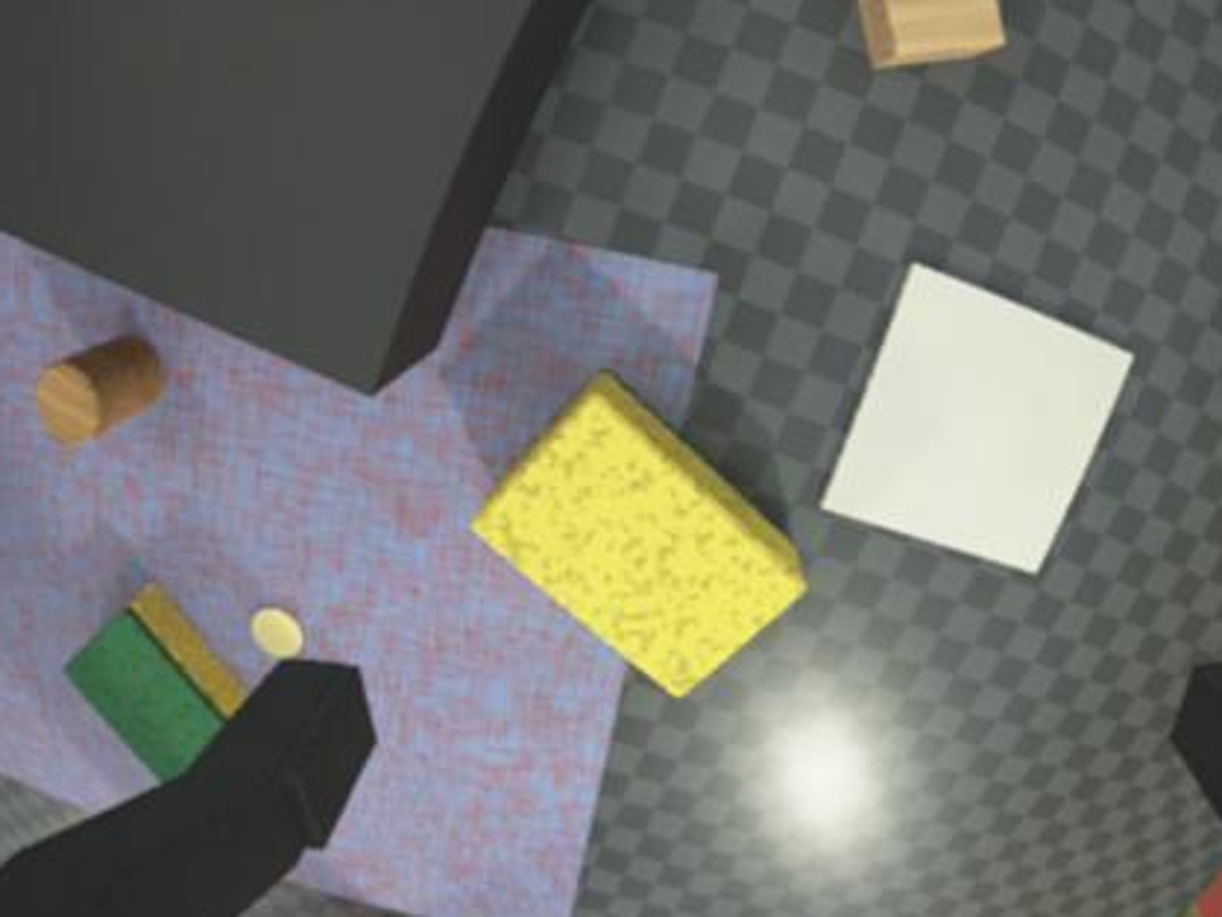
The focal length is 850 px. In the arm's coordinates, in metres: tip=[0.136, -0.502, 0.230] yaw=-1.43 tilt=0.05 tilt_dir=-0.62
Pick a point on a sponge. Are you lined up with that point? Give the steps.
Sponge: pixel (640, 537)
Where the gripper would land: (720, 349)
Offset right in the picture ≈ -0.028 m
Offset up in the picture ≈ -0.055 m
Picture right, in the arm's axes = (cos(yaw), sin(yaw)) = (cos(-1.43), sin(-1.43)) = (0.140, -0.990)
Picture up, in the arm's axes = (-sin(yaw), cos(yaw)) = (0.990, 0.140)
Move = offset right × picture right + offset up × picture up = -0.028 × (0.140, -0.990) + (-0.055) × (0.990, 0.140) = (-0.058, 0.020) m
Target = tip + move = (0.136, -0.502) + (-0.058, 0.020) = (0.078, -0.482) m
Length of the move = √((-0.058)² + 0.020²) = 0.061 m
Lined up (within 0.02 m)? 0.061 ≥ 0.02, so no
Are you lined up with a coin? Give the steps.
Coin: pixel (276, 631)
Where the gripper would land: (720, 349)
Offset right in the picture ≈ -0.193 m
Offset up in the picture ≈ -0.117 m
Picture right, in the arm's axes = (cos(yaw), sin(yaw)) = (cos(-1.43), sin(-1.43)) = (0.140, -0.990)
Picture up, in the arm's axes = (-sin(yaw), cos(yaw)) = (0.990, 0.140)
Move = offset right × picture right + offset up × picture up = -0.193 × (0.140, -0.990) + (-0.117) × (0.990, 0.140) = (-0.143, 0.175) m
Target = tip + move = (0.136, -0.502) + (-0.143, 0.175) = (-0.007, -0.327) m
Length of the move = √((-0.143)² + 0.175²) = 0.226 m
Lined up (within 0.02 m)? 0.226 ≥ 0.02, so no
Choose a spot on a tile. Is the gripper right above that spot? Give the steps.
Tile: pixel (974, 423)
Where the gripper would land: (720, 349)
Offset right in the picture ≈ 0.095 m
Offset up in the picture ≈ -0.026 m
Picture right, in the arm's axes = (cos(yaw), sin(yaw)) = (cos(-1.43), sin(-1.43)) = (0.140, -0.990)
Picture up, in the arm's axes = (-sin(yaw), cos(yaw)) = (0.990, 0.140)
Move = offset right × picture right + offset up × picture up = 0.095 × (0.140, -0.990) + (-0.026) × (0.990, 0.140) = (-0.012, -0.098) m
Target = tip + move = (0.136, -0.502) + (-0.012, -0.098) = (0.124, -0.600) m
Length of the move = √((-0.012)² + (-0.098)²) = 0.099 m
Lined up (within 0.02 m)? 0.099 ≥ 0.02, so no
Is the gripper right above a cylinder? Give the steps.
Cylinder: pixel (98, 388)
Where the gripper would land: (720, 349)
Offset right in the picture ≈ -0.226 m
Offset up in the picture ≈ 0.007 m, ignoring height (the point only appears below the landing spot because of the viewpoint)
Picture right, in the arm's axes = (cos(yaw), sin(yaw)) = (cos(-1.43), sin(-1.43)) = (0.140, -0.990)
Picture up, in the arm's axes = (-sin(yaw), cos(yaw)) = (0.990, 0.140)
Move = offset right × picture right + offset up × picture up = -0.226 × (0.140, -0.990) + 0.007 × (0.990, 0.140) = (-0.025, 0.225) m
Target = tip + move = (0.136, -0.502) + (-0.025, 0.225) = (0.111, -0.277) m
Length of the move = √((-0.025)² + 0.225²) = 0.226 m
Lined up (within 0.02 m)? 0.226 ≥ 0.02, so no
